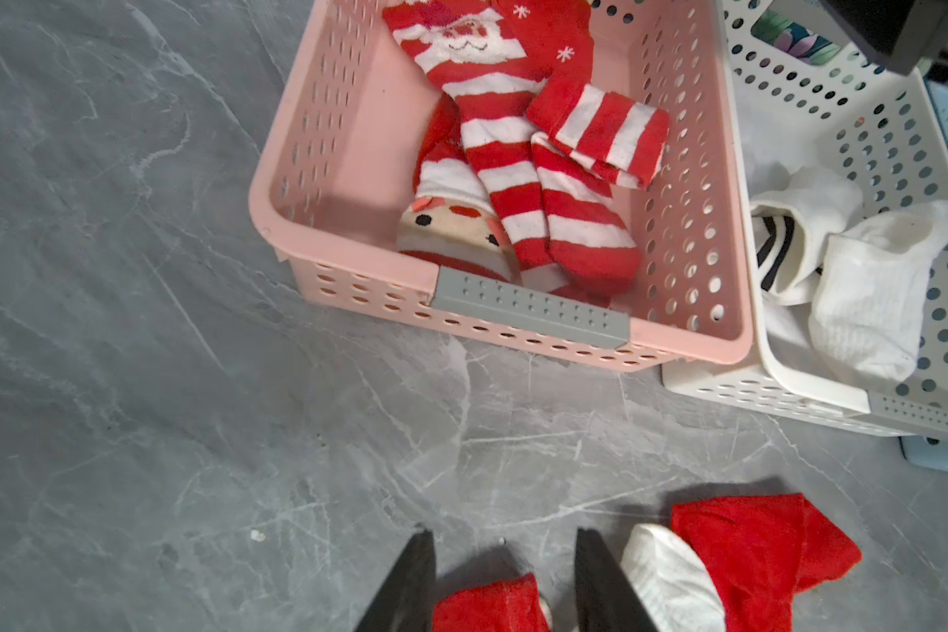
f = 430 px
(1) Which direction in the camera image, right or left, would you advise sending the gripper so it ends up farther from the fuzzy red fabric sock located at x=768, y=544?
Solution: left
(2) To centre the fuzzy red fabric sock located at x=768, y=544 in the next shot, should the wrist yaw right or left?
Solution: right
